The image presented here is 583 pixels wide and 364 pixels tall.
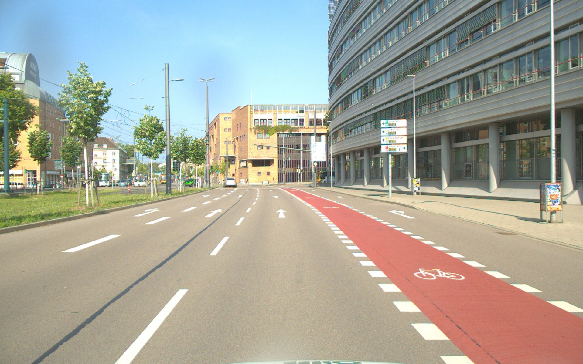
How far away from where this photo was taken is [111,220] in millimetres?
16292

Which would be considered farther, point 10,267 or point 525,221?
point 525,221

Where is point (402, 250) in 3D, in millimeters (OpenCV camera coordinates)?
(2233, 1433, 10302)

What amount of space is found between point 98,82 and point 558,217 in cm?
1960

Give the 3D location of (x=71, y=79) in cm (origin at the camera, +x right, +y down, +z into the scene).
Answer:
(-995, -418, 2172)

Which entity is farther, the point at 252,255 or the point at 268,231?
the point at 268,231

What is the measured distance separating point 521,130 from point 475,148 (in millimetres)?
4775

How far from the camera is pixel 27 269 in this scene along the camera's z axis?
7880 millimetres

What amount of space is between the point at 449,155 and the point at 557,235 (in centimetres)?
2213

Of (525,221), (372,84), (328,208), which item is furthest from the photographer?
(372,84)

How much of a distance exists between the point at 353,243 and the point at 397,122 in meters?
24.7

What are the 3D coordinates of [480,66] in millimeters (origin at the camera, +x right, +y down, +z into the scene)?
(10861, -6351, 28910)

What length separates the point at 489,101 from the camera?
2787cm

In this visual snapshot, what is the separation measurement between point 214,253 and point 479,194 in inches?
937

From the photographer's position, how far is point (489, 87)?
2823 cm

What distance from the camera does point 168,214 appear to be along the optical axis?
19201 millimetres

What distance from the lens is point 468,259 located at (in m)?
9.24

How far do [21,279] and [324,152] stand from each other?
70.6 meters

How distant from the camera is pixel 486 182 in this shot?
98.9 ft

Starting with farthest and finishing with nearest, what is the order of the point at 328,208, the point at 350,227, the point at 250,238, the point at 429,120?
the point at 429,120 → the point at 328,208 → the point at 350,227 → the point at 250,238

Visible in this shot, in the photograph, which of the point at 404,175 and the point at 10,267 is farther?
the point at 404,175

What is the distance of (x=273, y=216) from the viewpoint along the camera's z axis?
18.6 metres

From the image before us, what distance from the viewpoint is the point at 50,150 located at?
44.3 meters
